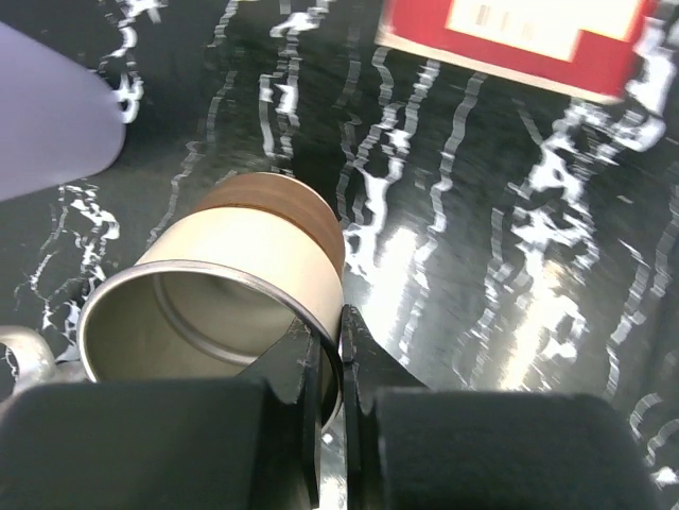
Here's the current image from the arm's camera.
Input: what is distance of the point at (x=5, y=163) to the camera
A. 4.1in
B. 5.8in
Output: B
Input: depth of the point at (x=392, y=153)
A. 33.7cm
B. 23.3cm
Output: B
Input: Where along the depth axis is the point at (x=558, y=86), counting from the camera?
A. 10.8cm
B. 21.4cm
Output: B
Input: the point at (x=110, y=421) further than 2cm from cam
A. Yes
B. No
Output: A
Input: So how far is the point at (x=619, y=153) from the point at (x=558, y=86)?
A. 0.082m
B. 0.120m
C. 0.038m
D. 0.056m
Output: D
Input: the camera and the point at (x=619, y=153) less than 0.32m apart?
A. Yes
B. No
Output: A
